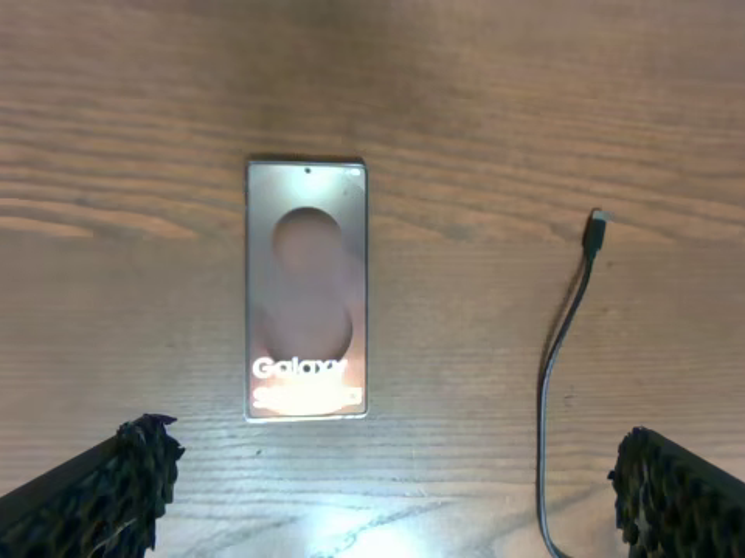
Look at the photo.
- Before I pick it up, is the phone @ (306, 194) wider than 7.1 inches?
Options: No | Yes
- No
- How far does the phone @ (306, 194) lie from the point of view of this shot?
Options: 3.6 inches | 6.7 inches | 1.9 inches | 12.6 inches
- 12.6 inches
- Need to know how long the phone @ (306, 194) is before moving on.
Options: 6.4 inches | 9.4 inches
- 6.4 inches
